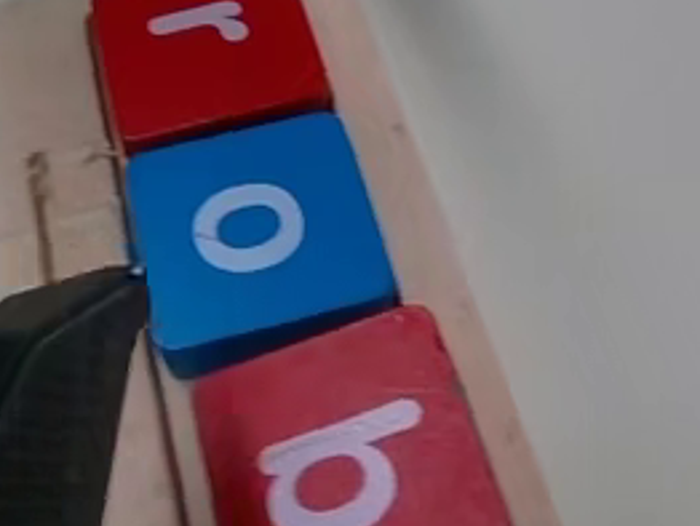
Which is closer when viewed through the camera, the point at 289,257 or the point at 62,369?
the point at 62,369

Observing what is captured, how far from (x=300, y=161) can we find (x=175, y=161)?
1.6 centimetres

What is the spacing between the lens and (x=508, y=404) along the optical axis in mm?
129

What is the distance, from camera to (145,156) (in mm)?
133

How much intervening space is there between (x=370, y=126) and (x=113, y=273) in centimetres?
6.3

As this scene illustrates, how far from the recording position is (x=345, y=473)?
0.11 meters

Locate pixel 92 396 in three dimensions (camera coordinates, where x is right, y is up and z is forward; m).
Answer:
(-0.021, -0.011, 0.087)

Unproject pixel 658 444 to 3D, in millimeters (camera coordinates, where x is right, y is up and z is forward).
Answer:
(37, -22, 128)

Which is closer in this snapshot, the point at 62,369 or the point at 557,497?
the point at 62,369

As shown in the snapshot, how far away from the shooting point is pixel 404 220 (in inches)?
5.60

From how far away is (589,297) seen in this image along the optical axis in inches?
5.46

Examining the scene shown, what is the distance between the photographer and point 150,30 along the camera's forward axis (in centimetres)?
14.3

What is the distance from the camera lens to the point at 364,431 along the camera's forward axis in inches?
4.42

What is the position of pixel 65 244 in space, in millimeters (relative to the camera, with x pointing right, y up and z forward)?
(-38, 3, 142)

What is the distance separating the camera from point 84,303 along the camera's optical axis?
87 millimetres

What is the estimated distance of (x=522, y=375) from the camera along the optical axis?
13.2 centimetres

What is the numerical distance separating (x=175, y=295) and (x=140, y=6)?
0.150 feet

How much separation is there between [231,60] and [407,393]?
53 millimetres

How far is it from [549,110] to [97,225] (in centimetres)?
6.7
